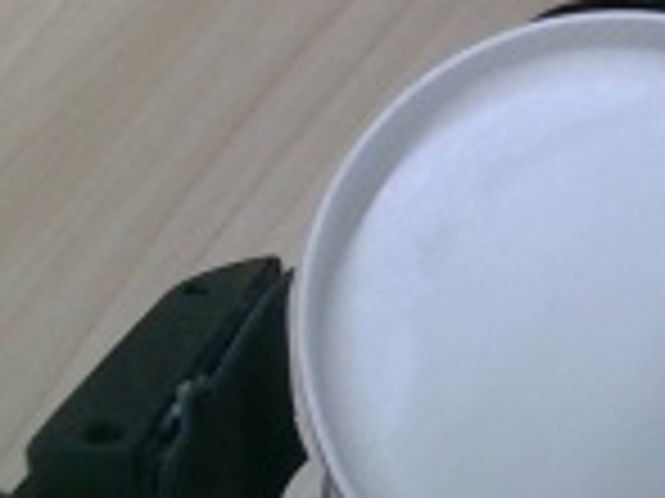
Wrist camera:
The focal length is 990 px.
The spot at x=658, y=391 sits 7.4 centimetres from the camera.
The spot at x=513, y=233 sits 7.9 centimetres from the camera.
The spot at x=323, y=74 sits 25.9 centimetres from the camera.
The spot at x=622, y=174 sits 7.8 centimetres from the camera.
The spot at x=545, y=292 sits 7.7 centimetres from the camera.
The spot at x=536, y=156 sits 8.0 centimetres from the camera.
